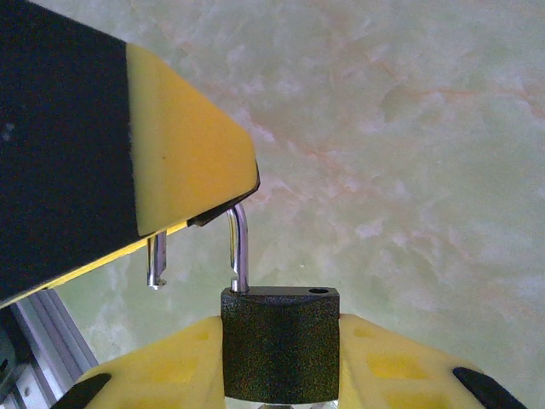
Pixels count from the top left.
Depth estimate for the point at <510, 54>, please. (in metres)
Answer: Approx. 0.148 m
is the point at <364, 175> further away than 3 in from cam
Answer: Yes
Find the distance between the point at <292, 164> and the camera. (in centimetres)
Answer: Approx. 18.6 cm
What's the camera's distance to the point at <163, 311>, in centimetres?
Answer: Approx. 20.9 cm
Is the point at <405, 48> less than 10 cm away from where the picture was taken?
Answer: No
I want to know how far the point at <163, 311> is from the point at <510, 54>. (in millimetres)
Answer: Approx. 231 mm
